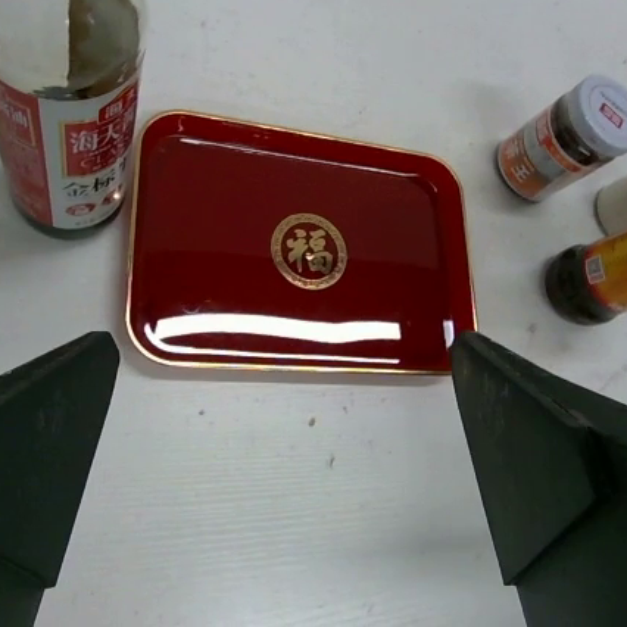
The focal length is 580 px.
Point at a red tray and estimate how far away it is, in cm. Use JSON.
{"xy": [292, 250], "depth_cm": 39.1}
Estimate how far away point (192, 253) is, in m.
0.36
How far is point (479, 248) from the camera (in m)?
0.45
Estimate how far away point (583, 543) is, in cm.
8.1
